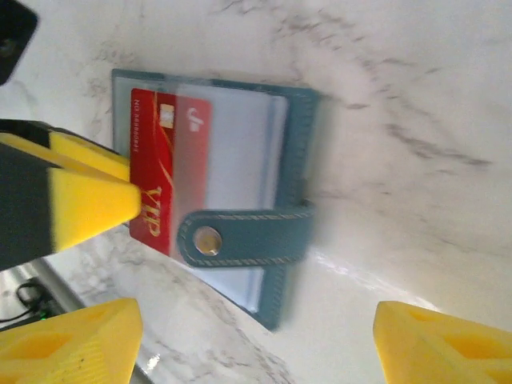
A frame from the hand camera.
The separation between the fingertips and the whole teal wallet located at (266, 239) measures 29 mm.
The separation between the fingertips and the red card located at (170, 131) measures 101 mm.
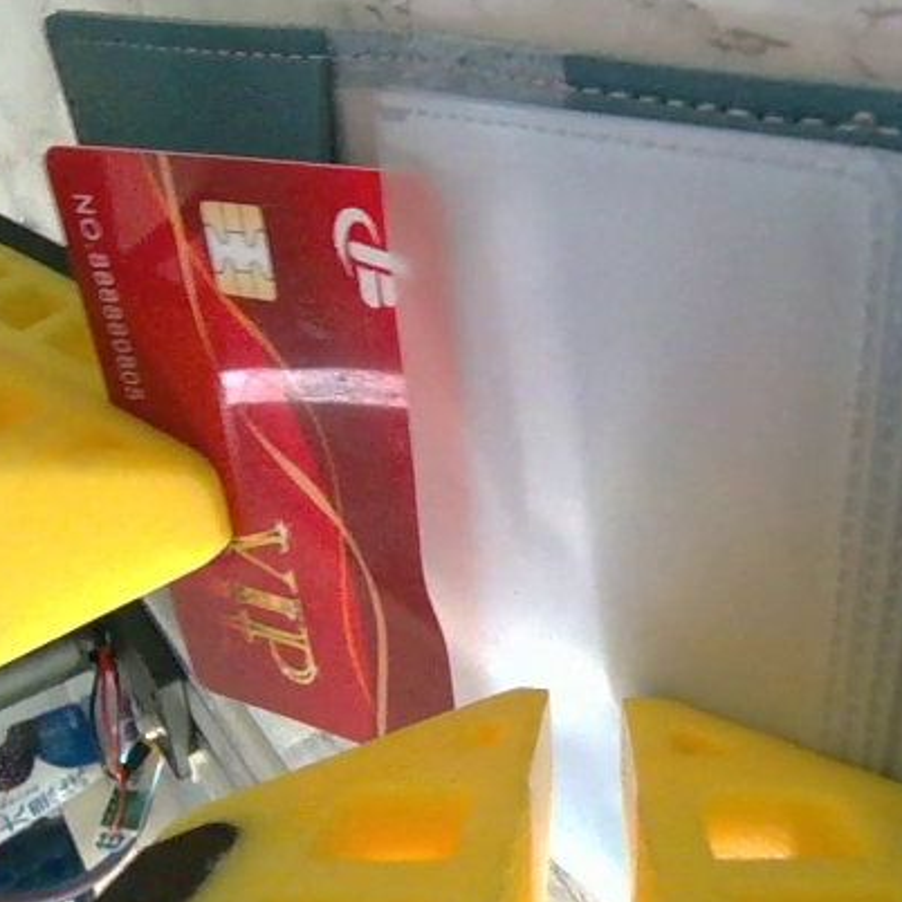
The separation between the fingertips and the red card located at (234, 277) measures 64 mm.
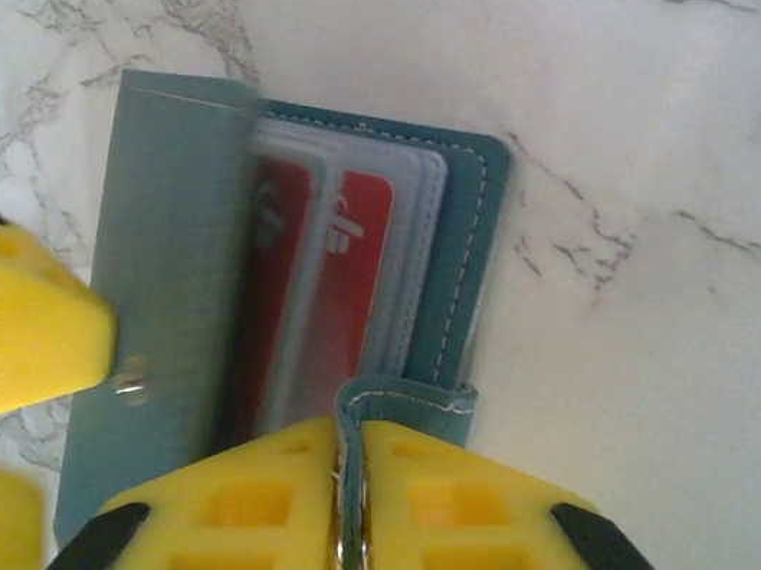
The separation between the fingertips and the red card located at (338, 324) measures 21 mm.
